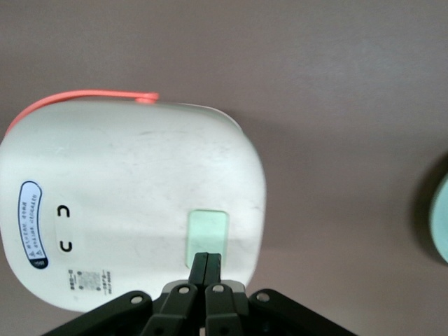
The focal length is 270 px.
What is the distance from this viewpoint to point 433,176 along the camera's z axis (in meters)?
0.354

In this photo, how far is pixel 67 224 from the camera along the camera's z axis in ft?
0.568

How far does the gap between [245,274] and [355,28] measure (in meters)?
0.299

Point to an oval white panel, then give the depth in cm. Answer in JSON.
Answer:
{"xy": [32, 224], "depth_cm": 17.3}

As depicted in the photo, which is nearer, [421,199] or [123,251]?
[123,251]

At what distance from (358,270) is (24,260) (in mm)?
404

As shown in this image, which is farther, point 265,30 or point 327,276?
point 327,276

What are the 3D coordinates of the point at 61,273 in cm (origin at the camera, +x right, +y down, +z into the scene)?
(-11.4, 7.2, 18.4)

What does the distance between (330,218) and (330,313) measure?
0.527 feet

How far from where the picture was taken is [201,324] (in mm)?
118

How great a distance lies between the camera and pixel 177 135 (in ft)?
0.543

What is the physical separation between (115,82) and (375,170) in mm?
351

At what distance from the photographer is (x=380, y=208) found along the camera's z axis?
368mm

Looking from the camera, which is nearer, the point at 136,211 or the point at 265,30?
the point at 136,211

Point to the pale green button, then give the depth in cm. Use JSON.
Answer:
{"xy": [208, 234], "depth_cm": 17.8}

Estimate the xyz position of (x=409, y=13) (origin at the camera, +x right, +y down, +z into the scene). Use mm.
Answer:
(208, -178, 306)

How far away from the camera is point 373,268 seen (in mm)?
394

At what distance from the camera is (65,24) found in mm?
312

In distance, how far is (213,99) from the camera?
1.091 ft
